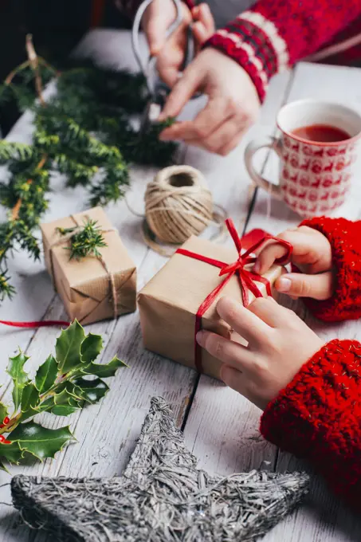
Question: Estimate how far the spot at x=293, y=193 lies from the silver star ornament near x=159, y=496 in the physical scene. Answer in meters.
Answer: 0.409m

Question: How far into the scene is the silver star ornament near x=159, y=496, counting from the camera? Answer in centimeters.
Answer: 71.3cm

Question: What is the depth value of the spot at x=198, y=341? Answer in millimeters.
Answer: 816mm

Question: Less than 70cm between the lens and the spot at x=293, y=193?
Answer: no

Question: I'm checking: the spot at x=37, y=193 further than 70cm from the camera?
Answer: yes

